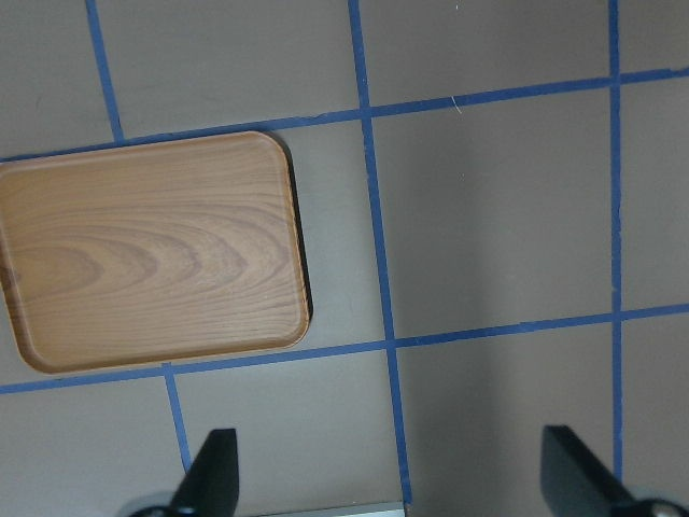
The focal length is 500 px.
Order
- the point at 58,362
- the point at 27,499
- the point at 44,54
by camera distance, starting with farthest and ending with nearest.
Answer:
the point at 27,499
the point at 58,362
the point at 44,54

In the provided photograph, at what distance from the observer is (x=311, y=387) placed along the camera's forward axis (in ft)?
1.775

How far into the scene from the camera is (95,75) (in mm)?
473

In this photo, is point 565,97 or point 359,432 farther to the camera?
point 359,432

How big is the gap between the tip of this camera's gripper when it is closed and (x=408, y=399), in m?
0.400

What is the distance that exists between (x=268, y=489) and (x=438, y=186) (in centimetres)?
38.7

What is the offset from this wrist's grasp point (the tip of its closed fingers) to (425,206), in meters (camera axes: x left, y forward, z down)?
(-0.065, 0.341, -0.110)

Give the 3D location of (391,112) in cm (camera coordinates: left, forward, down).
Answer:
(-4.1, 48.2, -14.1)

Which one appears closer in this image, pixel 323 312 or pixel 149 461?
pixel 323 312

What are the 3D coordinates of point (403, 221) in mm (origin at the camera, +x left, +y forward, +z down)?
(-55, 504, -37)

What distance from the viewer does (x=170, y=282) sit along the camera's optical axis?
0.514 meters

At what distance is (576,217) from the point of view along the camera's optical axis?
0.505 meters

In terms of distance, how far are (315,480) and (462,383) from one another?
0.200m

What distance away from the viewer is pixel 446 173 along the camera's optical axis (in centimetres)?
49.5

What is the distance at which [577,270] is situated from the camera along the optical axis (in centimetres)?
51.6

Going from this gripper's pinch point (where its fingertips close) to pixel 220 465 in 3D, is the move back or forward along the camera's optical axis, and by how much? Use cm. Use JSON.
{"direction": "back", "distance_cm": 3.3}

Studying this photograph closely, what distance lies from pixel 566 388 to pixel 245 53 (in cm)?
48.0

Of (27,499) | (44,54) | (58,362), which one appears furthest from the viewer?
(27,499)

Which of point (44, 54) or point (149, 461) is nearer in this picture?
point (44, 54)

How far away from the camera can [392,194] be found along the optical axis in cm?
49.9

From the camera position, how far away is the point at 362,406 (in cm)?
54.7

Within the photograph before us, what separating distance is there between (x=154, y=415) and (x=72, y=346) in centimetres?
11.4

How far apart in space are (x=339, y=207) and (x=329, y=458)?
0.927 ft

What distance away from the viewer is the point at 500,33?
46.8cm

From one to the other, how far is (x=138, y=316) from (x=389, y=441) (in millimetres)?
304

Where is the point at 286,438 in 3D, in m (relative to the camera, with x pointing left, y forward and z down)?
(0.069, 0.554, 0.202)

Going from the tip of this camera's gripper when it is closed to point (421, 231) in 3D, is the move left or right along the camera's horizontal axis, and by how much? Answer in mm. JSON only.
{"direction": "right", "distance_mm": 62}
